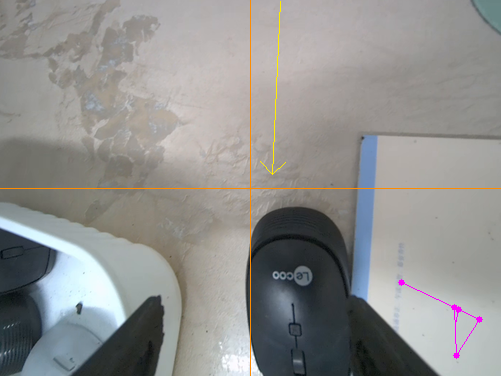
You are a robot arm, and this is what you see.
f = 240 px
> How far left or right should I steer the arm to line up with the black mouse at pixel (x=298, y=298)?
2.2 centimeters right
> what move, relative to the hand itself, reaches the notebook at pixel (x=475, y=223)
11.8 centimeters right, 0.7 centimeters up, 4.5 centimeters forward
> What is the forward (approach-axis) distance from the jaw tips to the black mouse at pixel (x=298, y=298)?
2.5 centimeters
